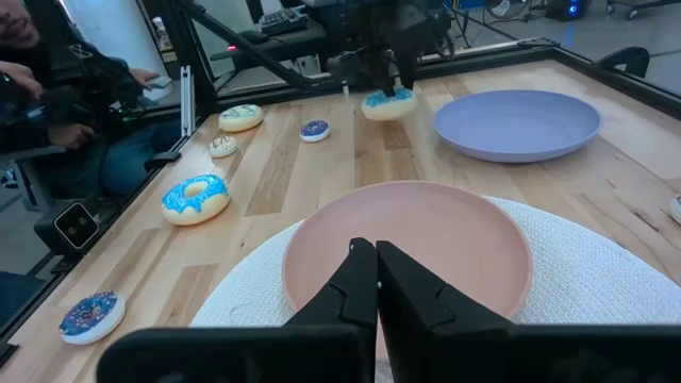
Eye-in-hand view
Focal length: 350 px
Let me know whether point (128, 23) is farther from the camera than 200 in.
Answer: No
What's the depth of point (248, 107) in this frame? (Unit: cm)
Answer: Around 67 cm
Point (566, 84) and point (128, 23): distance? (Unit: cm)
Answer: Around 322 cm
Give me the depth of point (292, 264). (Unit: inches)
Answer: Around 11 in
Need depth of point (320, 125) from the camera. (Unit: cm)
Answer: Around 56 cm
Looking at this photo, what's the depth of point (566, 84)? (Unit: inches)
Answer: Around 22 in
